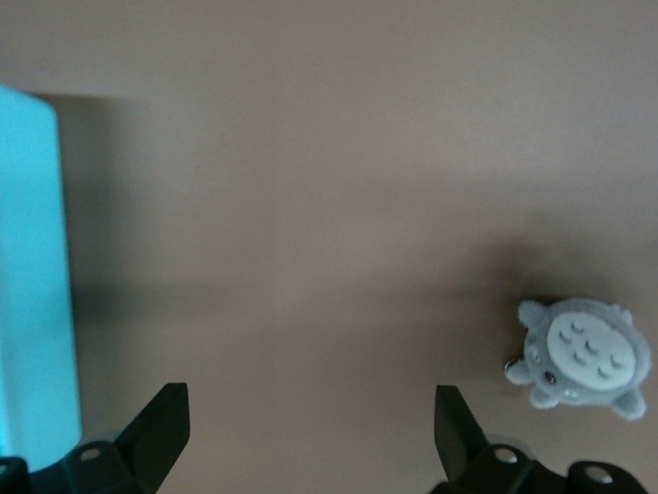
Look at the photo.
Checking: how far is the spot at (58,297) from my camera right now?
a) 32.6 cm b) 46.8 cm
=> a)
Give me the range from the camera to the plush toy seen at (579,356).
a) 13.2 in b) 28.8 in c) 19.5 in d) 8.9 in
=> a)
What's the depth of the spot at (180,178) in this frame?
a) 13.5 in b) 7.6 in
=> a)
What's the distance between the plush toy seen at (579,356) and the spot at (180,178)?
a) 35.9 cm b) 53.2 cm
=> a)
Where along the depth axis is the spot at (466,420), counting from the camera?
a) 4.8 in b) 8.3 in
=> a)
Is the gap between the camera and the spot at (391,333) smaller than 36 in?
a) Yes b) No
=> a)
